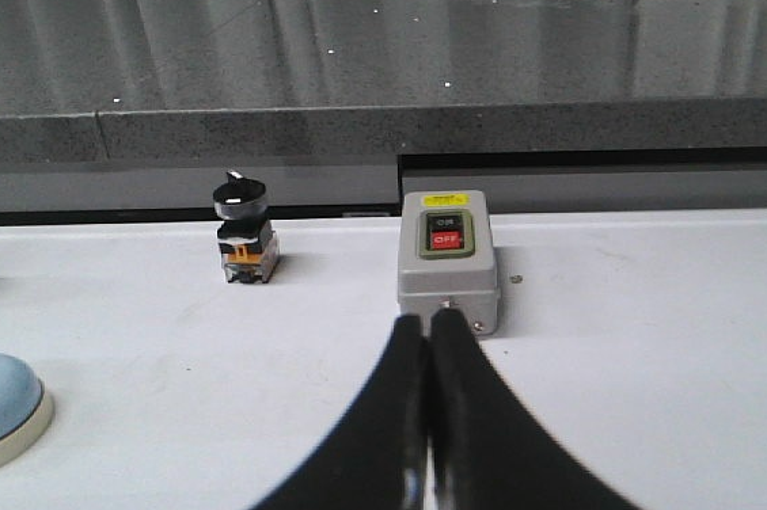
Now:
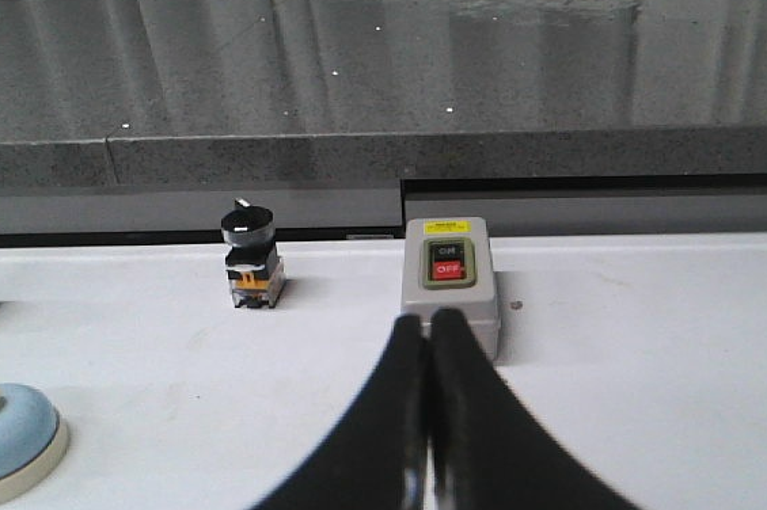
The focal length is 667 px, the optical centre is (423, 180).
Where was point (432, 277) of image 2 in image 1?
[429, 247]
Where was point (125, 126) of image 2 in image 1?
[116, 101]
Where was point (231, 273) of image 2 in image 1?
[223, 246]
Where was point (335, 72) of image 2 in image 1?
[331, 51]
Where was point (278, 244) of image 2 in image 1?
[273, 221]
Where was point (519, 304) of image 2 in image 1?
[519, 278]
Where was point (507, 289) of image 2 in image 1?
[506, 264]
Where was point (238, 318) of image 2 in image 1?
[230, 292]
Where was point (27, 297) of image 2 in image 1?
[15, 274]
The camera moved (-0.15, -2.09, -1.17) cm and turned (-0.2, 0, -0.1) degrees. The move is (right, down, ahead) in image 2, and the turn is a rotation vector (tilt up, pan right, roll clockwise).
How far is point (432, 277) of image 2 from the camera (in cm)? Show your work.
Same point in image 1: (429, 247)
Lens distortion: small
Without the rotation = (429, 247) rotated by (0.2, 0, 0.1) degrees = (429, 245)
Shift in y = 245 - 277 = -32 px
Pixels from centre = 245 - 180 = 65 px
Depth = (focal length * move down - pixels from centre * move ahead) / shift = (667 * (-2.09) - 65 * (-1.17)) / (-32) = (-1394.03 - (-76.05)) / (-32) = -1317.98 / (-32) = 41.2 cm
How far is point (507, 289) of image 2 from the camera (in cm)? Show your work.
Same point in image 1: (506, 264)
Lens distortion: small
Without the rotation = (506, 264) rotated by (0.2, 0, 0.1) degrees = (506, 262)
Shift in y = 262 - 289 = -27 px
Pixels from centre = 262 - 180 = 82 px
Depth = (focal length * move down - pixels from centre * move ahead) / shift = (667 * (-2.09) - 82 * (-1.17)) / (-27) = (-1394.03 - (-95.94)) / (-27) = -1298.09 / (-27) = 48.1 cm
